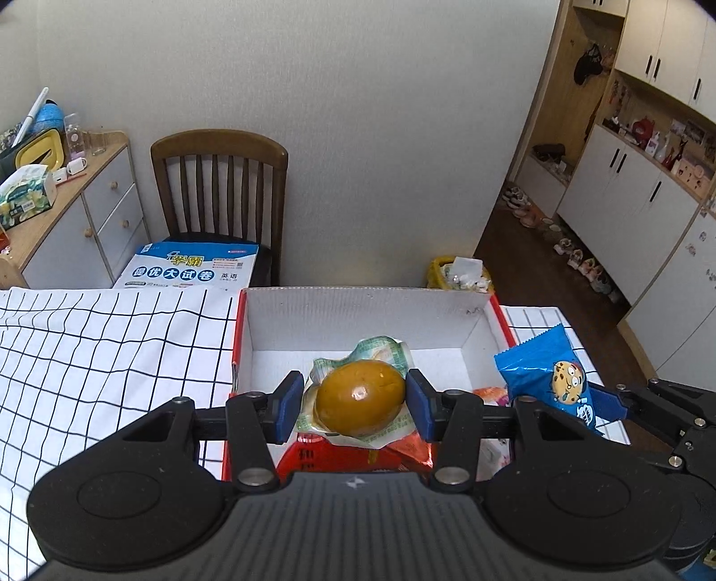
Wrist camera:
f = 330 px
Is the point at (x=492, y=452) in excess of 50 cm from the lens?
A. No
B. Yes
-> A.
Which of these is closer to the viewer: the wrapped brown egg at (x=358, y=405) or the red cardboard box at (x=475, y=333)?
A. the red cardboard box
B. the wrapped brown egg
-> B.
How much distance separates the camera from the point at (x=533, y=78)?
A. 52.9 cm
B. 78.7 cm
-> B.
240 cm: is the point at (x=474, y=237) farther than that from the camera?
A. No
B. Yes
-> A.
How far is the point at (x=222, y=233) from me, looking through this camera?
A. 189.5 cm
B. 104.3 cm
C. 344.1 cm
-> B.
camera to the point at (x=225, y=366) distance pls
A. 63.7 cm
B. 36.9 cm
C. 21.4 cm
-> B.
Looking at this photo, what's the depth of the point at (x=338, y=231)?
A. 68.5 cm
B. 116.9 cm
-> B.
